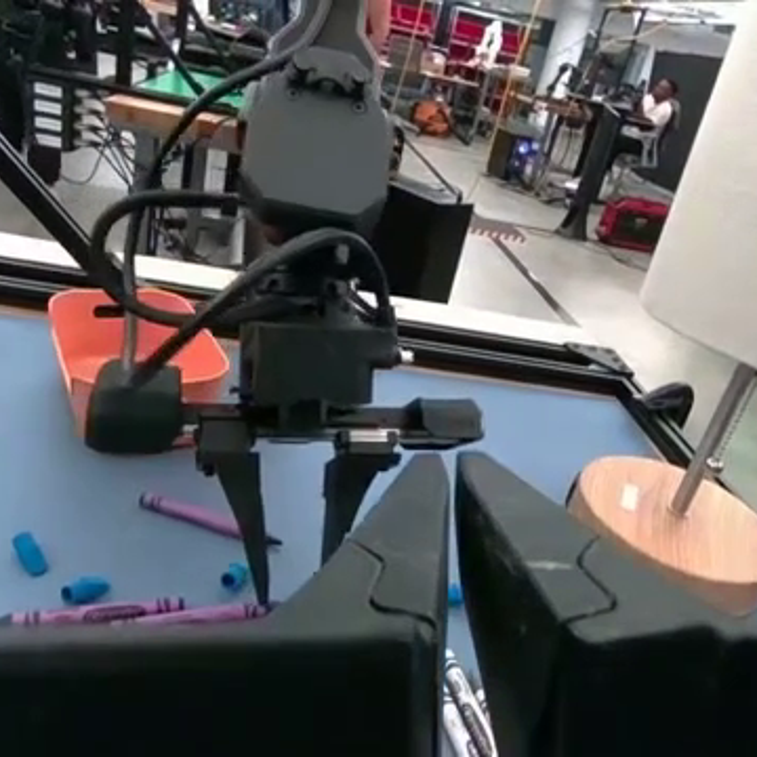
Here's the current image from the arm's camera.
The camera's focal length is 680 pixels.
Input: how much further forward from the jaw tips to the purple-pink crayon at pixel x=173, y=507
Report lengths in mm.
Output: 267mm.
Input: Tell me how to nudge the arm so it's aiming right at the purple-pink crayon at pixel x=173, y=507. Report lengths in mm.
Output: 140mm to the left, then 167mm down.
